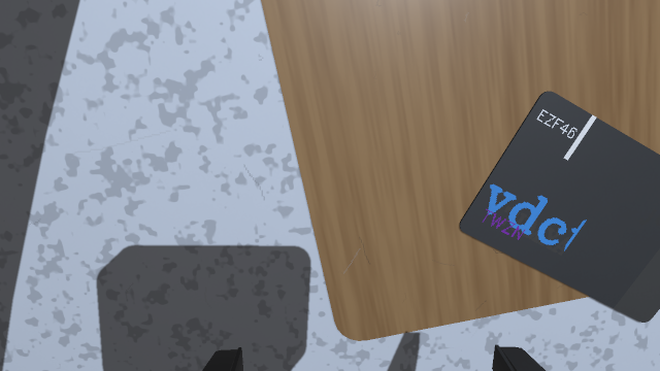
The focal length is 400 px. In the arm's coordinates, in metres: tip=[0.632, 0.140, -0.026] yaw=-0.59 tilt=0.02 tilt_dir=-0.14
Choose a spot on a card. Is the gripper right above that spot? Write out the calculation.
Card: at (576, 206)
Where the gripper would land: (351, 268)
Gap right in the picture ≈ 0.079 m
Gap up in the picture ≈ 0.023 m
Picture right, in the arm's axes = (cos(yaw), sin(yaw)) = (cos(-0.59), sin(-0.59)) = (0.831, -0.556)
Picture up, in the arm's axes = (-sin(yaw), cos(yaw)) = (0.556, 0.831)
Move = gap right × picture right + gap up × picture up = 0.079 × (0.831, -0.556) + 0.023 × (0.556, 0.831) = (0.078, -0.025) m
New position = tip + move = (0.632, 0.140) + (0.078, -0.025) = (0.710, 0.115) m
Distance to move = √(0.078² + (-0.025)²) = 0.082 m
Lined up (within 0.02 m)? 0.082 ≥ 0.02, so no
